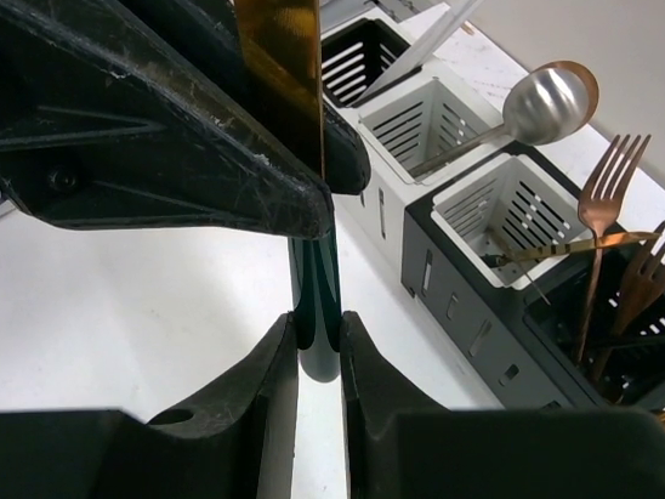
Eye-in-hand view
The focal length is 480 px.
Checking the surface at x=129, y=74 against the surface at x=544, y=368, the farther from the camera turns out to be the surface at x=544, y=368.
By my estimate, the surface at x=522, y=294 is 291 mm from the camera.
Relative to the camera, the surface at x=528, y=12 sits at a depth of 508 mm.
From the lens, the surface at x=648, y=408 is about 253 mm away.
Between the surface at x=171, y=123 and the surface at x=465, y=97, the one lying at greater depth is the surface at x=465, y=97.
As the crow flies, the surface at x=522, y=294 to the surface at x=129, y=74 is 262 mm.
distance from the surface at x=648, y=408 to the surface at x=544, y=368 is roughly 56 mm
